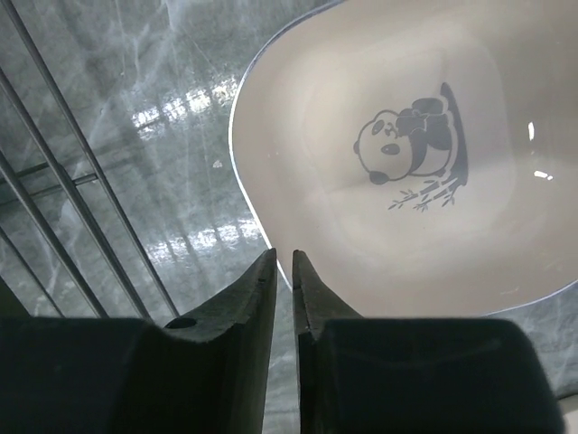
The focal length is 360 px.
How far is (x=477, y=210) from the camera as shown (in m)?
0.173

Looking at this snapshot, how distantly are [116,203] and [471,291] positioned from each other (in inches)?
8.07

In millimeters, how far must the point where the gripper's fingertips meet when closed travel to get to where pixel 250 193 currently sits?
49

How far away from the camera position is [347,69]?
152 mm

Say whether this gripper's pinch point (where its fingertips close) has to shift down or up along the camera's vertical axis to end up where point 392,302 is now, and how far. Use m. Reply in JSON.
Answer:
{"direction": "down", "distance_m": 0.029}

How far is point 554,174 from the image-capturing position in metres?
0.164

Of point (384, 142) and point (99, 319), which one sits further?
point (384, 142)

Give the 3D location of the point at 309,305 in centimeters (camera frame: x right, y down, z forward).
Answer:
(0.3, 2.2, 8.7)

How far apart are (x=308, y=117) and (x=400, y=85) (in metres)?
0.042

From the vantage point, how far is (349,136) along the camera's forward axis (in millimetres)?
164

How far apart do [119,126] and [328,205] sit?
0.389ft

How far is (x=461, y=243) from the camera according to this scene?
0.180m

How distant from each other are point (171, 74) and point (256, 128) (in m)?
0.051

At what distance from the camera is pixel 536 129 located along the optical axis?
157 millimetres

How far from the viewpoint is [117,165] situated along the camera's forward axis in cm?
19.8

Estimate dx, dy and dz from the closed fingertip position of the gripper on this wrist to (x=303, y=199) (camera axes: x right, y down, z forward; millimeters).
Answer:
(9, -26, 30)

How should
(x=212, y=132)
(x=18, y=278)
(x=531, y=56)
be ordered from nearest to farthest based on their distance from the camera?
(x=531, y=56) → (x=212, y=132) → (x=18, y=278)

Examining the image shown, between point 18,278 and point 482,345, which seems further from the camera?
point 18,278

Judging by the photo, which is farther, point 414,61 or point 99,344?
point 414,61

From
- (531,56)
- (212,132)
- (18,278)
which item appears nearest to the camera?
(531,56)

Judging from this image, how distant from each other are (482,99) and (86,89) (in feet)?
0.631

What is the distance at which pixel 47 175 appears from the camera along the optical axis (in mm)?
205

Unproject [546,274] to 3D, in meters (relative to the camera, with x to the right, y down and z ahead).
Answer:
(0.126, 0.030, 0.177)

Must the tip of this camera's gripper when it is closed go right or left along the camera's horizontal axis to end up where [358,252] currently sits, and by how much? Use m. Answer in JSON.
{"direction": "right", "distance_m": 0.038}

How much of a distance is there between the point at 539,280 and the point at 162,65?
21.7cm

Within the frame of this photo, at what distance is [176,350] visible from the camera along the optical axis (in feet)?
0.142

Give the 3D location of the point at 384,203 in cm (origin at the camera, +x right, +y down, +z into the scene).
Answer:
(4.4, -0.6, 17.5)
